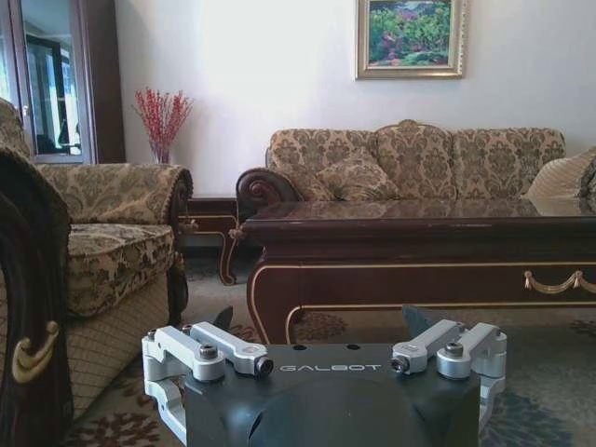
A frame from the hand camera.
Kindly provide the distance between the spot at (x=302, y=211) and the spot at (x=282, y=156). Answer in metres.
1.6 m
Measure how far the spot at (x=188, y=209) and the spot at (x=245, y=116) are from each other. Answer in metres.
1.1 m
What's the camera's distance to the spot at (x=143, y=26)? Answer in metres.
2.7 m
Compared with the spot at (x=282, y=156), is the spot at (x=466, y=313) closer to the camera? Yes or no?
yes
Camera-to-spot at (x=349, y=123) range? Answer in metres.
2.8 m
Does the spot at (x=245, y=116) lie farther from the camera than the spot at (x=188, y=209)? Yes or no?
yes
Give the depth of the spot at (x=302, y=211) relative to the camera. Answer in metres.
1.0 m
